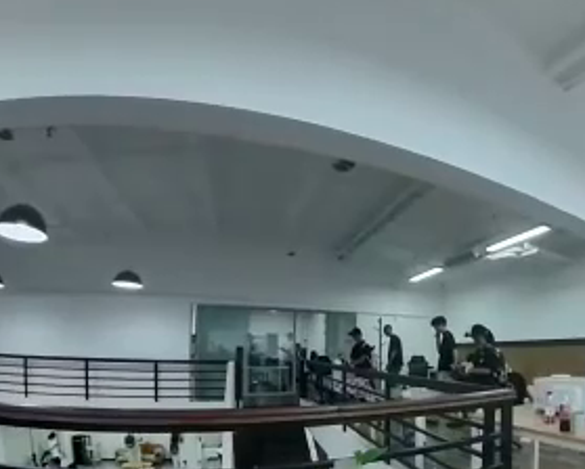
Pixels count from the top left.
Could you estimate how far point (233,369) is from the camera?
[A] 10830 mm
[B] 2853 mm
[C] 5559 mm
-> [C]
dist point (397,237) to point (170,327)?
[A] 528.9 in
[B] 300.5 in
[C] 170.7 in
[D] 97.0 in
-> [C]
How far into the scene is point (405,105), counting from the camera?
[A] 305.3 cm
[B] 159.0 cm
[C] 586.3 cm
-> [B]
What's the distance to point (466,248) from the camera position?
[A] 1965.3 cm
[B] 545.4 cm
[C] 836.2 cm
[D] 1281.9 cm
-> [B]
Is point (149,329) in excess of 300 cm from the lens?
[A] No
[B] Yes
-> [B]
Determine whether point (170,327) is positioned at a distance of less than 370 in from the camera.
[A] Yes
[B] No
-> [A]
